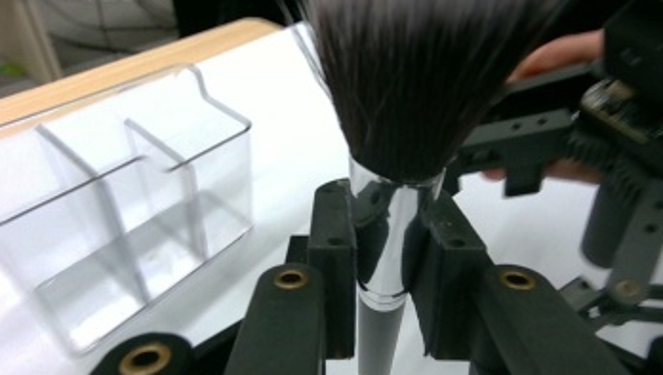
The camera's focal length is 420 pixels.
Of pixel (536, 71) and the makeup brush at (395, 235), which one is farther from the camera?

Pixel (536, 71).

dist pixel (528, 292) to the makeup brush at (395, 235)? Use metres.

0.026 m.

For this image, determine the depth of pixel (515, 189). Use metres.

0.198 m.

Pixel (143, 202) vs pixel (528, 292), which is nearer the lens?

Pixel (528, 292).

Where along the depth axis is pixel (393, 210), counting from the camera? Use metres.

0.077 m.

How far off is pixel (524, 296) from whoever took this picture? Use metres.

0.063 m.

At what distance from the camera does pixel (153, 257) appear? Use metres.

0.225 m.

